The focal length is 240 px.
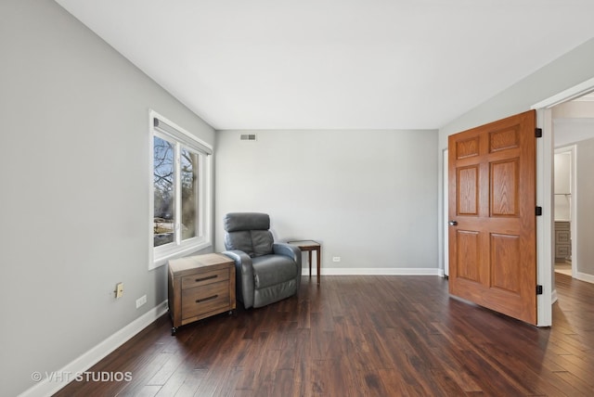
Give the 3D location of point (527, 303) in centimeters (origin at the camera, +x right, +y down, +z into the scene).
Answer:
(226, 103, 231)

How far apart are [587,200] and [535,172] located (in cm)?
265

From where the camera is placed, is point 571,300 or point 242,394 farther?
point 571,300

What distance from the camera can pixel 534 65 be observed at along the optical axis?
86.3 inches

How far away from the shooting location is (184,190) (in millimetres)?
3311

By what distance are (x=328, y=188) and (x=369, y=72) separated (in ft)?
6.79

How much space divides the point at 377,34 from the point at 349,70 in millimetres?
478

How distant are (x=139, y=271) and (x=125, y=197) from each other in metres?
0.72

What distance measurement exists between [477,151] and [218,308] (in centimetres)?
342

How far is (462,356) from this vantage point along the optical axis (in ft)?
6.05

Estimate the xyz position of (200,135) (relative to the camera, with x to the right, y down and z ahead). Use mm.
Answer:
(-1434, -935, 3521)

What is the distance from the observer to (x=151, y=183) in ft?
7.79

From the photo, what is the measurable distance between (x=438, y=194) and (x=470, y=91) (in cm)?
181

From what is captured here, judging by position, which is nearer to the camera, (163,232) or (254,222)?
(163,232)

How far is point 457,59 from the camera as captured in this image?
207 centimetres

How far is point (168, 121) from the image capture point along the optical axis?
8.75ft

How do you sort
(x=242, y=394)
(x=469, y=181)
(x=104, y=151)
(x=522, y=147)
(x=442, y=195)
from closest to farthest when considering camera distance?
(x=242, y=394) → (x=104, y=151) → (x=522, y=147) → (x=469, y=181) → (x=442, y=195)

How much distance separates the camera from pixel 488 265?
8.68ft

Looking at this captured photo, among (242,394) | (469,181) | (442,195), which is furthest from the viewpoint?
(442,195)

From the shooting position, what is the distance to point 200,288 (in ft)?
7.59

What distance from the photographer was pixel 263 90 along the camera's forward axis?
8.66 feet

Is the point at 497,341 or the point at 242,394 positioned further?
the point at 497,341

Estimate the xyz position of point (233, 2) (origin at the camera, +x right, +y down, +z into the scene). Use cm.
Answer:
(-40, -123, 148)
